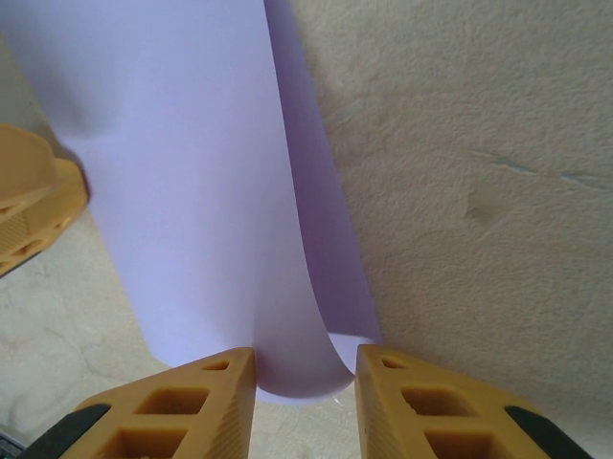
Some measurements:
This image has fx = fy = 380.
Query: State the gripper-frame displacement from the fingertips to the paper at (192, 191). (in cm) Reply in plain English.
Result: Using the gripper's own axes, the move from the fingertips to the paper at (192, 191) is 3.2 centimeters left, 3.5 centimeters up and 2.8 centimeters forward.
